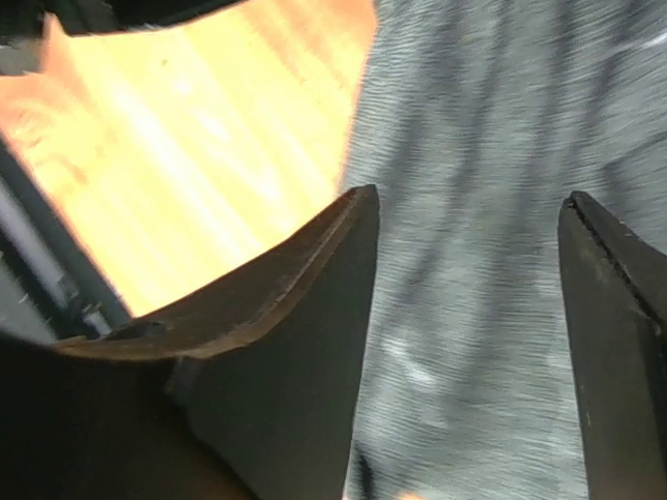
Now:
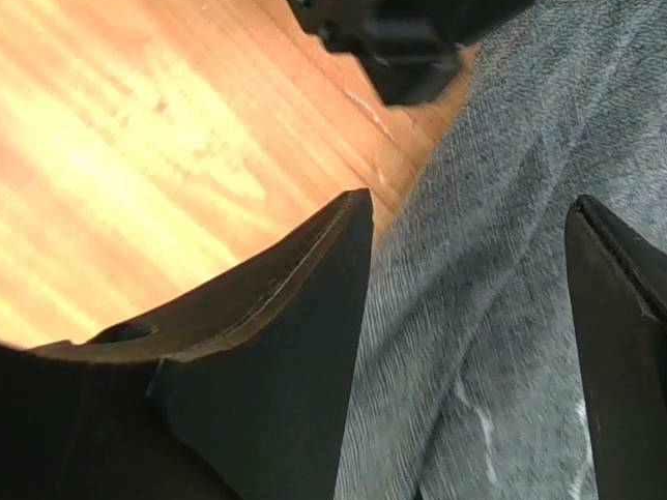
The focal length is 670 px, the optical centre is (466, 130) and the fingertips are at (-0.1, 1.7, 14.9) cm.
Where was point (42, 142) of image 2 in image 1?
[99, 79]
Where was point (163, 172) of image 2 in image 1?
[166, 112]
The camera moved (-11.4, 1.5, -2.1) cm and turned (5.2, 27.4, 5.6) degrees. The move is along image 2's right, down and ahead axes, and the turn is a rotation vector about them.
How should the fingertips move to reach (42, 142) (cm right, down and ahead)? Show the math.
Same point in image 1: (99, 79)
Lens distortion: small
Corrected for the turn = (99, 79) rotated by (-5.2, -27.4, -5.6) degrees = (-533, 208)
Disparity in x = -533 - 42 = -575 px
Pixels from centre = -533 - 466 = -999 px
Depth = (focal length · move right - pixels from centre · move ahead) / disparity = (670 · (-11.4) - (-999) · (-2.1)) / (-575) = (-7638 - 2097.9) / (-575) = -9735.9 / (-575) = 16.9 cm
Right of the camera = (x - centre x) · depth / focal length = (42 - 466) · 16.9 / 670 = -10.7 cm
Down from the camera = (y - centre y) · depth / focal length = (142 - 130) · 16.9 / 670 = 0.3 cm
Offset = (right, down, depth) - fingertips = (-10.7, 0.3, 16.9) - (-0.1, 1.7, 14.9) = (-10.6, -1.4, 2.0) cm
Between the fingers? no
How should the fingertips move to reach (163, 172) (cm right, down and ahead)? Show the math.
Same point in image 1: (166, 112)
Lens distortion: small
Corrected for the turn = (166, 112) rotated by (-5.2, -27.4, -5.6) degrees = (-377, 244)
Disparity in x = -377 - 163 = -540 px
Pixels from centre = -377 - 466 = -843 px
Depth = (focal length · move right - pixels from centre · move ahead) / disparity = (670 · (-11.4) - (-843) · (-2.1)) / (-540) = (-7638 - 1770.3) / (-540) = -9408.3 / (-540) = 17.4 cm
Right of the camera = (x - centre x) · depth / focal length = (163 - 466) · 17.4 / 670 = -7.9 cm
Down from the camera = (y - centre y) · depth / focal length = (172 - 130) · 17.4 / 670 = 1.1 cm
Offset = (right, down, depth) - fingertips = (-7.9, 1.1, 17.4) - (-0.1, 1.7, 14.9) = (-7.8, -0.6, 2.5) cm
Between the fingers? no
